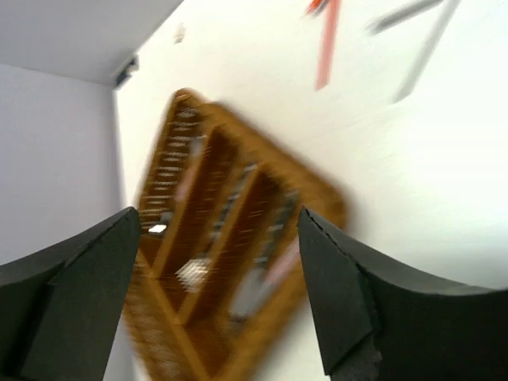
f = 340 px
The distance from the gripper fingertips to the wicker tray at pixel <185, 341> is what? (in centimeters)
34.2 cm

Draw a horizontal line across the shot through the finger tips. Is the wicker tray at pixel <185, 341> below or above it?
Below

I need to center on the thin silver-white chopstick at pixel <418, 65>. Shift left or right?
Right

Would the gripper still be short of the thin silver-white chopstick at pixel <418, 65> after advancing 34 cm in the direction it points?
No

